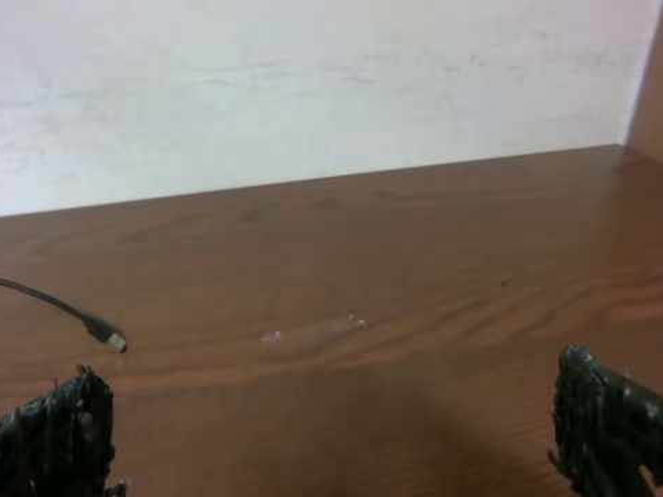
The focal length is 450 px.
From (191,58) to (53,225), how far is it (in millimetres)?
265

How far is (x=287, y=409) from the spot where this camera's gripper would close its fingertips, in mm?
212

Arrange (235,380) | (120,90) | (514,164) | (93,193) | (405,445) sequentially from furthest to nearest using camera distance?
(514,164), (93,193), (120,90), (235,380), (405,445)

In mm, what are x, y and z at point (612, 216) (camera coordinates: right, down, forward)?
(302, -35, 487)

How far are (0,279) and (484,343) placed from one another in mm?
463

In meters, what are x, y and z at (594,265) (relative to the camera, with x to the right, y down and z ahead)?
(0.238, 0.016, 0.409)

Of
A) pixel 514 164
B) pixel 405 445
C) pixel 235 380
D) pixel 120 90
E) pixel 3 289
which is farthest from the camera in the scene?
pixel 514 164

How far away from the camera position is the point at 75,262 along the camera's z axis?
0.463 m

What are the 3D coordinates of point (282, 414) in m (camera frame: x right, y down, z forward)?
(-0.032, 0.107, 0.289)

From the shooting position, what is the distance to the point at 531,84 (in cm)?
60.4

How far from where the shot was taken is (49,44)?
0.482 metres

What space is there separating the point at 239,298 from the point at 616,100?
0.597 meters

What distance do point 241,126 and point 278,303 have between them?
0.277m

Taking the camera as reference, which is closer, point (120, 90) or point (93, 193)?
point (120, 90)

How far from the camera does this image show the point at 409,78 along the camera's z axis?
1.873ft

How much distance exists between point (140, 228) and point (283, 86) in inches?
9.61

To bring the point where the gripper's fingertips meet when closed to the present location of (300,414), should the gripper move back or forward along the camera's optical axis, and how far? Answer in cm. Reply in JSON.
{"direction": "forward", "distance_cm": 19.3}

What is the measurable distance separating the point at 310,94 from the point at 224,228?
7.93 inches

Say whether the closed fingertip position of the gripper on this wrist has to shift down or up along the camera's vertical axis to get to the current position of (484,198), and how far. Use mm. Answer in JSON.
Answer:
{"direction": "up", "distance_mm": 95}

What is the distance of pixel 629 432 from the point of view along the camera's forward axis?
7.0 centimetres

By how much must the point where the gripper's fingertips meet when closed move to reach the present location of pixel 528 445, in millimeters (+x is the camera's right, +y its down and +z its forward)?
(117, 80, 167)

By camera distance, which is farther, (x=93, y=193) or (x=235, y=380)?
(x=93, y=193)

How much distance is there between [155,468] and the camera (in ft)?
0.856

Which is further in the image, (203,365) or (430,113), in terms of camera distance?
(430,113)

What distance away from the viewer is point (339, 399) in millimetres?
297

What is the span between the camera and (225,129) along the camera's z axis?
0.562m

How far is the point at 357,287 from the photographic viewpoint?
0.401 metres
